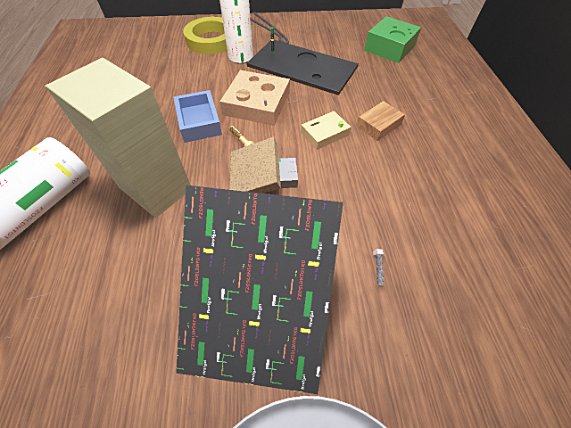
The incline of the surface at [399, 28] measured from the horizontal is 4 degrees.
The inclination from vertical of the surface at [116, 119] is 0 degrees.
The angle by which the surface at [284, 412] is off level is 71 degrees.
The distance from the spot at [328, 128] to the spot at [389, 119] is 11 cm.
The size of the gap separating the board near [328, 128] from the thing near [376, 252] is 20 cm.
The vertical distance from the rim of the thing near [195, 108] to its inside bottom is 2 cm.
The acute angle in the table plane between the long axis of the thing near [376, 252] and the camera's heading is 6 degrees.
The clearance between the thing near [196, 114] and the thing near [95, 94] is 6 cm.
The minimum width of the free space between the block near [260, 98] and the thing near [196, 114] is 1 cm.
